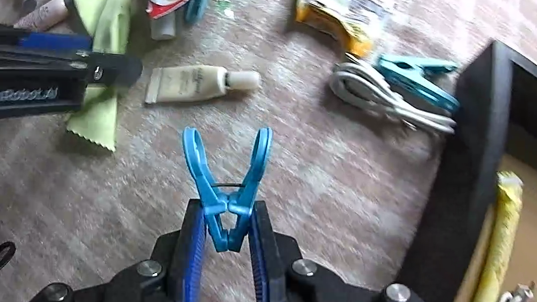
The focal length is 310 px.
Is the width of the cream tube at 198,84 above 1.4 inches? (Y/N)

N

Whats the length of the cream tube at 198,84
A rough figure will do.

3 inches

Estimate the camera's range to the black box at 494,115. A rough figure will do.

4 inches

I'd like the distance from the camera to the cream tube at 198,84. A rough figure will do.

7 inches

